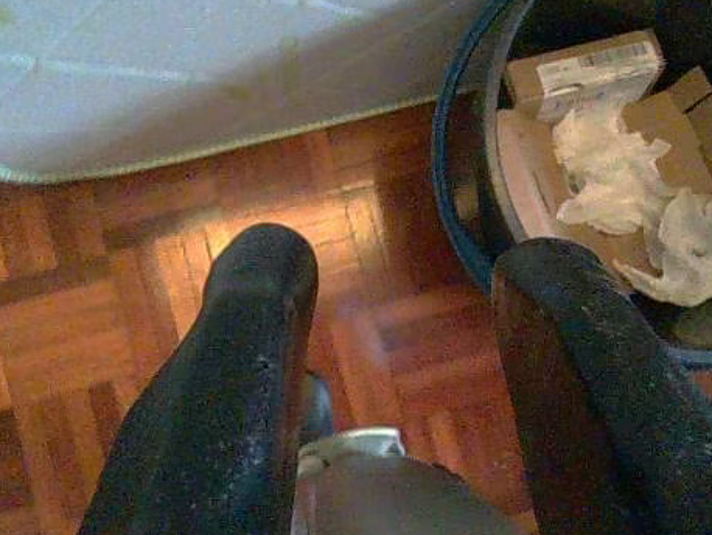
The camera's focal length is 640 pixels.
farther from camera: the small printed box located at column 583, row 70 or point column 293, row 213?
Answer: point column 293, row 213
Would you say point column 275, row 201 or point column 275, row 316 is farther from the camera?
Answer: point column 275, row 201
How much greater is the camera distance to point column 431, row 444 than to point column 247, row 103? I need it in centimetres.
Answer: 13
